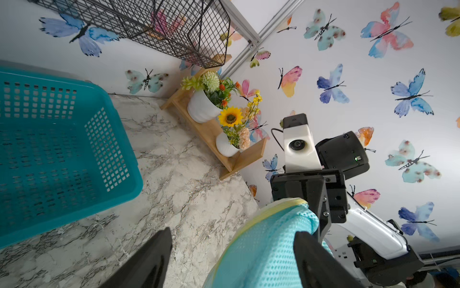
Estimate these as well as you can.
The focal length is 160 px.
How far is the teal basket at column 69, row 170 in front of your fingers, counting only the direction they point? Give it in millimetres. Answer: Approx. 222 millimetres.
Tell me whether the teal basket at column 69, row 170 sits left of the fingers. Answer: Yep
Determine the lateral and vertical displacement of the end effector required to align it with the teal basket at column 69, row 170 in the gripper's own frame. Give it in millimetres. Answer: 346 millimetres left, then 108 millimetres down.
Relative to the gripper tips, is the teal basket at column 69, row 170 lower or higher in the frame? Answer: Higher.
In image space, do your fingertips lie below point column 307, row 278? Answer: Nope.
